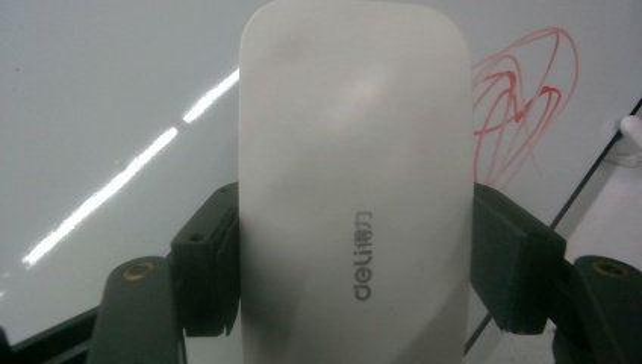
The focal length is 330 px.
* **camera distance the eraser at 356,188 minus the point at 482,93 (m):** -0.083
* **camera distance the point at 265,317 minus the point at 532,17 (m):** -0.093
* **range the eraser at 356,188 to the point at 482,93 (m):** 0.119
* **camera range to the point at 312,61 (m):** 0.083
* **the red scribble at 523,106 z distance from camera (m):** 0.172
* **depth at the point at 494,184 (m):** 0.165
